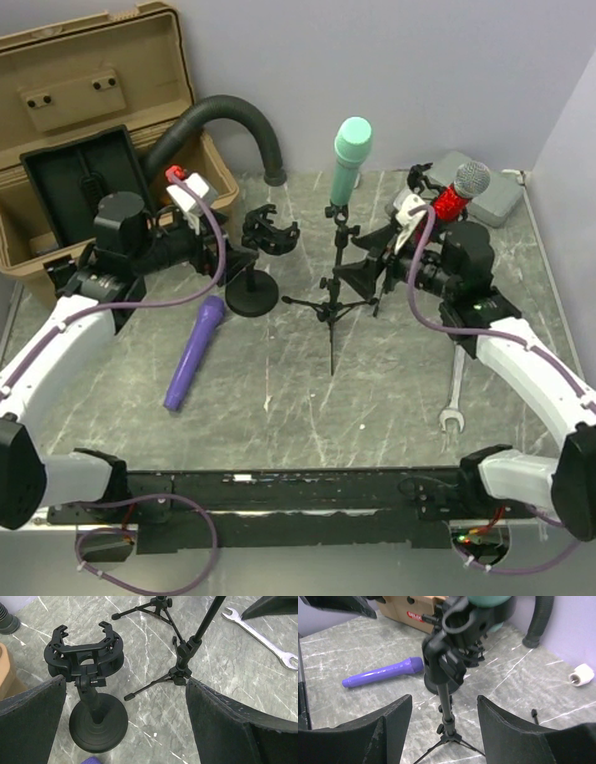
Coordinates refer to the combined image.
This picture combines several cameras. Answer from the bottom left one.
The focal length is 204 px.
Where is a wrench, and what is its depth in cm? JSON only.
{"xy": [260, 639], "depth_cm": 50.7}
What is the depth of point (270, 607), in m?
0.207
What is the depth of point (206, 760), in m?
0.106
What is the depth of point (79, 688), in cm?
22.9
